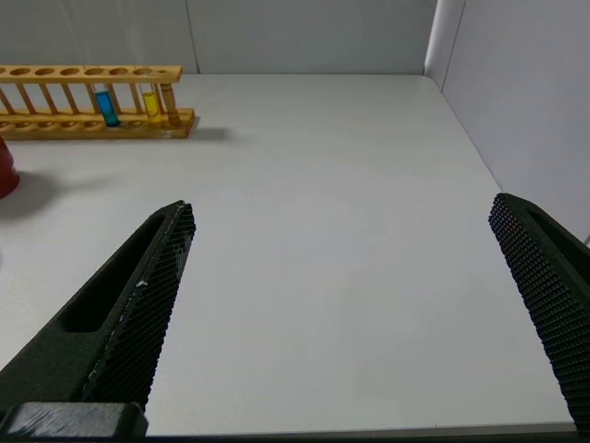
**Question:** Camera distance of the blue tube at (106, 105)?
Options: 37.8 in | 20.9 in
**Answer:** 20.9 in

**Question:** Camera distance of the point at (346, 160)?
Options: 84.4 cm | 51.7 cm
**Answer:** 51.7 cm

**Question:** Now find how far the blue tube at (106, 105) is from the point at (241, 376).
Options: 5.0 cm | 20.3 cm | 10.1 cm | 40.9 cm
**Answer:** 40.9 cm

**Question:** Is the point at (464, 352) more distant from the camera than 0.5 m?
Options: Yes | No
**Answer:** No

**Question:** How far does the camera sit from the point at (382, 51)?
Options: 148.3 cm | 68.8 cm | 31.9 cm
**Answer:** 68.8 cm

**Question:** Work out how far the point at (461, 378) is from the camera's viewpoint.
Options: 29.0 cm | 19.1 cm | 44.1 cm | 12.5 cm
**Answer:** 29.0 cm

